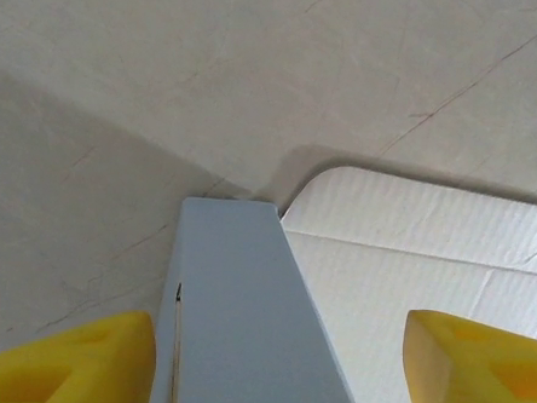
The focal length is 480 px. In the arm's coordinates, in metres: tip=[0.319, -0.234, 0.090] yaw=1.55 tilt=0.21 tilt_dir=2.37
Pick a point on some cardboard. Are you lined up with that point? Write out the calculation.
Cardboard: at (385, 246)
Where the gripper would land: (278, 336)
Error right in the picture ≈ 0.049 m
Error up in the picture ≈ -0.022 m (measured parallel to the ground, though from here the point appears above the landing spot)
Picture right, in the arm's axes = (cos(yaw), sin(yaw)) = (cos(1.55), sin(1.55)) = (0.021, 1.000)
Picture up, in the arm's axes = (-sin(yaw), cos(yaw)) = (-1.000, 0.021)
Move = error right × picture right + error up × picture up = 0.049 × (0.021, 1.000) + (-0.022) × (-1.000, 0.021) = (0.023, 0.049) m
Goal = tip + move = (0.319, -0.234) + (0.023, 0.049) = (0.342, -0.185) m
Distance to move = √(0.023² + 0.049²) = 0.054 m
Lined up (within 0.02 m)? 0.054 ≥ 0.02, so no
